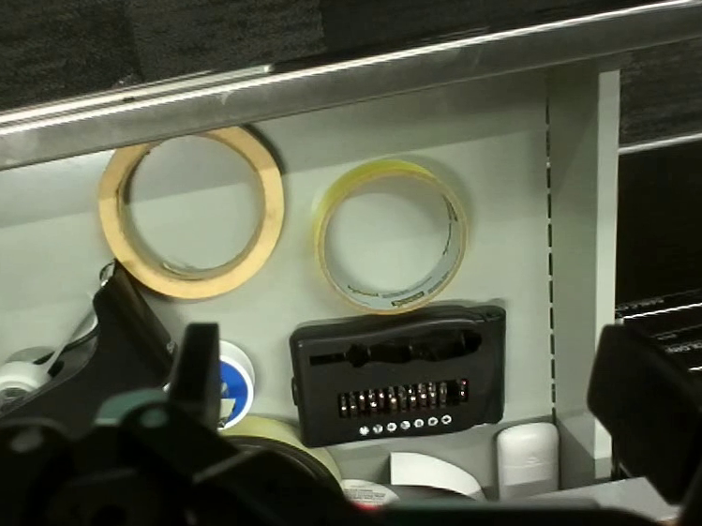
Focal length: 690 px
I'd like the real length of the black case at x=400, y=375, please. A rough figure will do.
13 centimeters
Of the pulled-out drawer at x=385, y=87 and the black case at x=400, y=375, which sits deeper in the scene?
the black case
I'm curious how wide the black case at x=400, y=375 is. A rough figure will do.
8 centimeters
